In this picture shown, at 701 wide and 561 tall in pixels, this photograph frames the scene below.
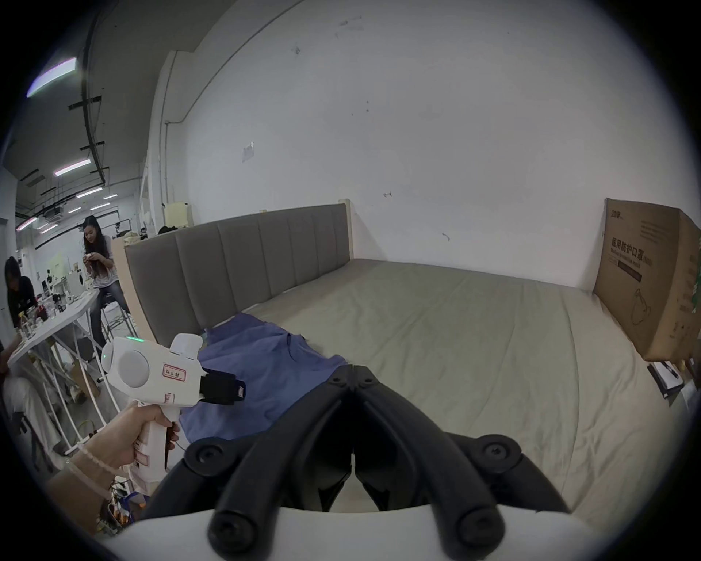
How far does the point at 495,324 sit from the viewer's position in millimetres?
515

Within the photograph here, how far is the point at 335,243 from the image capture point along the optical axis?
1.17m

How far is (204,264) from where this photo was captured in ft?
1.88

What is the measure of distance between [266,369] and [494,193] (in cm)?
115.3

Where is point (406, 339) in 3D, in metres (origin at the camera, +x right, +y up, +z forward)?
(0.147, -0.151, 0.513)

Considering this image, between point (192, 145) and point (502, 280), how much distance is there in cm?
438.5

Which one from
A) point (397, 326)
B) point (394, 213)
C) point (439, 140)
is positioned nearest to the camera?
point (397, 326)

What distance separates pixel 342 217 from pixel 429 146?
63.5 cm

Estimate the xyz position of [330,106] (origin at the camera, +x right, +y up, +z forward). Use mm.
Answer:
(-133, 1164, 1063)

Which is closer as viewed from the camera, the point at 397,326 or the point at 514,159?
the point at 397,326

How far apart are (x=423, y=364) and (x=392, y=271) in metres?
0.65

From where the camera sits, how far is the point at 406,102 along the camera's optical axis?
83.6cm

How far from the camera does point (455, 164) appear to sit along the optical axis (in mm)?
851

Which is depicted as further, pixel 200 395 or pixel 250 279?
pixel 250 279

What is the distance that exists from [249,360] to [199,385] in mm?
251

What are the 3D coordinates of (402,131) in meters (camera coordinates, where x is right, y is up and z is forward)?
(0.286, 0.811, 0.920)

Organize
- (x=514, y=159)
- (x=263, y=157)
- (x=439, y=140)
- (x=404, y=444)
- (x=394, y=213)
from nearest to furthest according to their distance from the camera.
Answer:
(x=404, y=444) → (x=514, y=159) → (x=439, y=140) → (x=394, y=213) → (x=263, y=157)

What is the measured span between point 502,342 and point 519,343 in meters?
0.06

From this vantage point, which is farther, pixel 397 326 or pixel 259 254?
pixel 259 254

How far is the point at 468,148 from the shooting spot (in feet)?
2.57

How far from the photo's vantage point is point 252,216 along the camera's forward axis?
715 millimetres

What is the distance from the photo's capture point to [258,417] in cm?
30.3

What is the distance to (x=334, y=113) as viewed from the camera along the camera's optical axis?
107.2cm
